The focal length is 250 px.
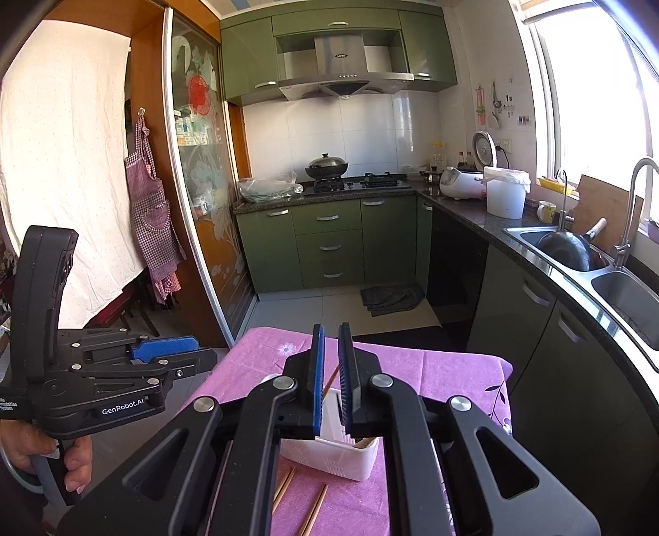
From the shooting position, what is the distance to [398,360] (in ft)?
1.552

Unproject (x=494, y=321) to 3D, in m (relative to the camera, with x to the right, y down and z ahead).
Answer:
(0.656, 0.192, 0.823)

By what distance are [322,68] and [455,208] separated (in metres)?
1.383

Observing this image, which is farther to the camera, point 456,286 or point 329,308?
point 329,308

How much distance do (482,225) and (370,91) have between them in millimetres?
1587

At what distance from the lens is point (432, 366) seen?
1.454 ft

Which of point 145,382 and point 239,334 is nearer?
point 145,382

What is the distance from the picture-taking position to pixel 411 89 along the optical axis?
165.9 cm

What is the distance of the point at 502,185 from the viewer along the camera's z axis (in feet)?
2.924

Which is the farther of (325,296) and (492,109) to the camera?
(325,296)

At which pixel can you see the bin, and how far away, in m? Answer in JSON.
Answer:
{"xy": [329, 451], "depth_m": 0.210}

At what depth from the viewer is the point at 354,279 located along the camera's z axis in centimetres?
195.3

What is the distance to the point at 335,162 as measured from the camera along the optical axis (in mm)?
1717

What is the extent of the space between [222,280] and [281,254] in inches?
20.10

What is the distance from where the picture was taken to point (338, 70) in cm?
142.2

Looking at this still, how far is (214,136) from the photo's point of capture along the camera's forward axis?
141.7 centimetres

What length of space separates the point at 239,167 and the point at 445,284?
5.683 ft

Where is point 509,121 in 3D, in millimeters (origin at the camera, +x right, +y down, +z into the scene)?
(1122, -926, 1045)
